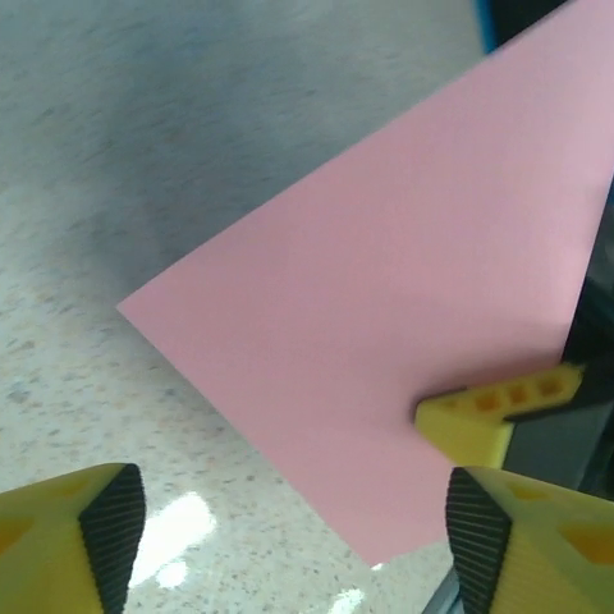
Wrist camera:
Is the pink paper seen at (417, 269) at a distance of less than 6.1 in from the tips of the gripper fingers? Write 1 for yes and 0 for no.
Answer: 1
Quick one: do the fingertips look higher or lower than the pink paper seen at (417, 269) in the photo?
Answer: lower
